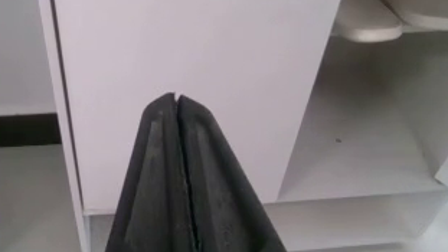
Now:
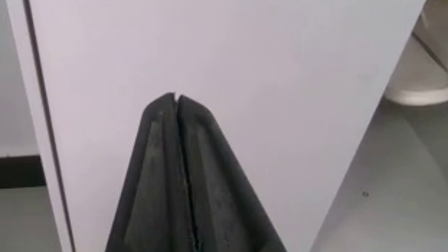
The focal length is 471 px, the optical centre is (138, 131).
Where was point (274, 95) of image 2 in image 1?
[243, 23]
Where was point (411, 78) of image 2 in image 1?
[364, 20]
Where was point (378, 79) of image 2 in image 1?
[328, 9]
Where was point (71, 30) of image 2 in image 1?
out of view
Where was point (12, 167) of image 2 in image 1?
[20, 124]
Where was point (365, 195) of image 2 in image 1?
[338, 141]
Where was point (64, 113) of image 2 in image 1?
[70, 37]
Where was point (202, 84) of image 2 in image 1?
[183, 11]
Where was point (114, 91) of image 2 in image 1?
[111, 17]
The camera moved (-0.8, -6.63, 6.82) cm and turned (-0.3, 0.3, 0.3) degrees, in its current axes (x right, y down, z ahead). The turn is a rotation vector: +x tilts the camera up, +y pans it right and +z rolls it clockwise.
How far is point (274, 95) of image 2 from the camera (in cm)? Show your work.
Match in image 1: (243, 23)
Lens distortion: small
With the camera's turn undone = (243, 23) rotated by (0.3, -0.3, -0.3) degrees = (240, 20)
Shift in y = 20 - 95 = -75 px
Pixels from centre = 20 - 131 = -111 px
Depth = (focal length × move down - pixels from centre × move ahead) / shift = (471 × (-6.63) - (-111) × 6.82) / (-75) = (-3122.73 - (-757.02)) / (-75) = -2365.71 / (-75) = 31.5 cm
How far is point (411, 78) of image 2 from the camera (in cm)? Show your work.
Match in image 1: (364, 20)
Lens distortion: small
With the camera's turn undone = (364, 20) rotated by (0.3, -0.3, -0.3) degrees = (361, 16)
Shift in y = 16 - 78 = -62 px
Pixels from centre = 16 - 131 = -115 px
Depth = (focal length × move down - pixels from centre × move ahead) / shift = (471 × (-6.63) - (-115) × 6.82) / (-62) = (-3122.73 - (-784.3)) / (-62) = -2338.43 / (-62) = 37.7 cm
